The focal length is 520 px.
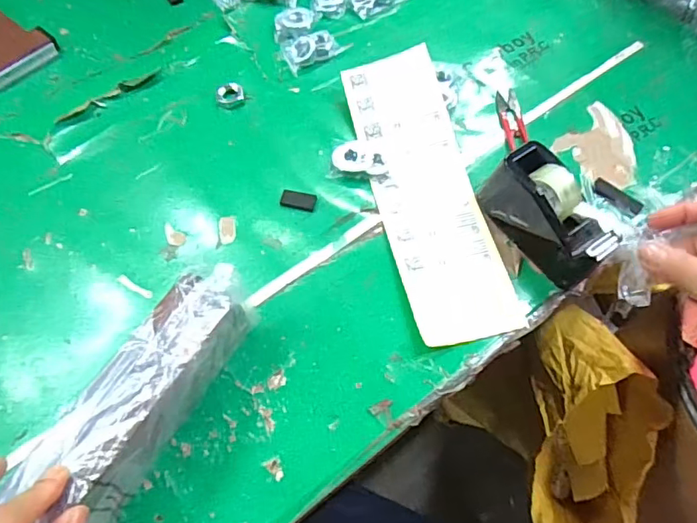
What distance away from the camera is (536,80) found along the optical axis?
559 millimetres

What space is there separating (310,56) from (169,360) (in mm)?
370

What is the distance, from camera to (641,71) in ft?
1.836

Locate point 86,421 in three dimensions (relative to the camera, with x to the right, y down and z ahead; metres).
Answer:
(-0.163, 0.099, 0.325)

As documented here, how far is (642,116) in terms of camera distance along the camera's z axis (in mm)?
532

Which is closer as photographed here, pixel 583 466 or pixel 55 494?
pixel 55 494

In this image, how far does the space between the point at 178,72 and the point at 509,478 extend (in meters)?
0.842

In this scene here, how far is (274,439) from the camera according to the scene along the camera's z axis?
385 millimetres

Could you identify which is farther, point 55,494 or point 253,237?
point 253,237

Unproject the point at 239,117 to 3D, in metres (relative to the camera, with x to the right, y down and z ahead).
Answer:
(-0.111, -0.147, 0.531)

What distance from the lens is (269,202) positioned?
0.482 meters

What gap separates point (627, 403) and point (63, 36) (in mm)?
799

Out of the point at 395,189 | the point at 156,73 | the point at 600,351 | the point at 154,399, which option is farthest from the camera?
the point at 600,351

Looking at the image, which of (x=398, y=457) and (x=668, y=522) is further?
(x=398, y=457)

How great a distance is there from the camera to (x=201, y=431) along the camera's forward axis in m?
0.387

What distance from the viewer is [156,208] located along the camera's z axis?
1.565ft

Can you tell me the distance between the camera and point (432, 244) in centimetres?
46.3

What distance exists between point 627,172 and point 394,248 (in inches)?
9.44

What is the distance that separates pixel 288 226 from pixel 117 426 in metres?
0.219

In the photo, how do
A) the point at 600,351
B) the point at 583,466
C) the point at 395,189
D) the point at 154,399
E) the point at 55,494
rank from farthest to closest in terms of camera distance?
1. the point at 583,466
2. the point at 600,351
3. the point at 395,189
4. the point at 154,399
5. the point at 55,494

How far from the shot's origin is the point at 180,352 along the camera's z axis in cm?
35.0

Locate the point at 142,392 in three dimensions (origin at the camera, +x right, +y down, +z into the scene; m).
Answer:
(-0.132, 0.084, 0.333)

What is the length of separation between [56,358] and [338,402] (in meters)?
0.223
